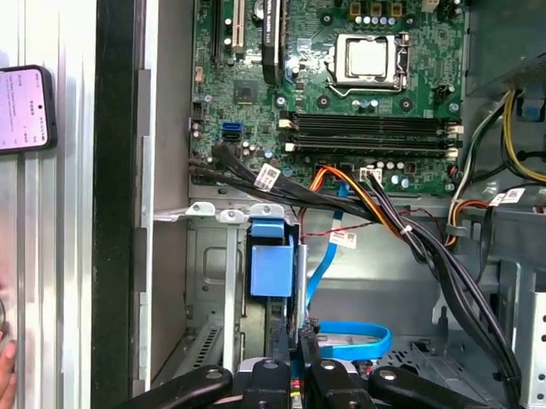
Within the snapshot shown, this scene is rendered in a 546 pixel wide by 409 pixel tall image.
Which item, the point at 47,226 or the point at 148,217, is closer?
the point at 148,217

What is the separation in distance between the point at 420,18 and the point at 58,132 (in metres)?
0.357

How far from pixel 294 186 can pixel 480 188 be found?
0.194 m

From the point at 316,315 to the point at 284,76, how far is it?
0.746 ft

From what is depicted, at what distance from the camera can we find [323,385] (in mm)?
97

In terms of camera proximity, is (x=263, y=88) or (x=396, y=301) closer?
(x=263, y=88)

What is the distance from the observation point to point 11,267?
339 millimetres

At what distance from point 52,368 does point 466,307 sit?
1.255ft

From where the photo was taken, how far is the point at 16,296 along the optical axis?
340mm

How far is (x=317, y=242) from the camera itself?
327 mm

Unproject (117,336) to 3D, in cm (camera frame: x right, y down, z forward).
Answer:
(-7.4, 6.3, 16.1)

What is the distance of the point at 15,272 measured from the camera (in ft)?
1.111

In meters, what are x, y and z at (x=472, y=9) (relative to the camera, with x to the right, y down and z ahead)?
(0.182, -0.179, 0.313)

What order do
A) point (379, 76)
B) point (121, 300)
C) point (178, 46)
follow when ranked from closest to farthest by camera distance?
1. point (121, 300)
2. point (178, 46)
3. point (379, 76)

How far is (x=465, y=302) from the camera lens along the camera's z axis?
215 millimetres

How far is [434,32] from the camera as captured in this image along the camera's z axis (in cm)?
30.8

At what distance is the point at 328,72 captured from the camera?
310 millimetres

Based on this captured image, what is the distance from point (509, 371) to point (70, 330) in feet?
1.220

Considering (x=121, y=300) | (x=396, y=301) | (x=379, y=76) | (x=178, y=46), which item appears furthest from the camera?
(x=396, y=301)

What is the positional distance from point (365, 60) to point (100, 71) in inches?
9.04

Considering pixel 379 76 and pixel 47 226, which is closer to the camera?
pixel 379 76

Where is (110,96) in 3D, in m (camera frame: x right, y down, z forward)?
(-0.075, -0.050, 0.156)

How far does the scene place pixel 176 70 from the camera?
268mm
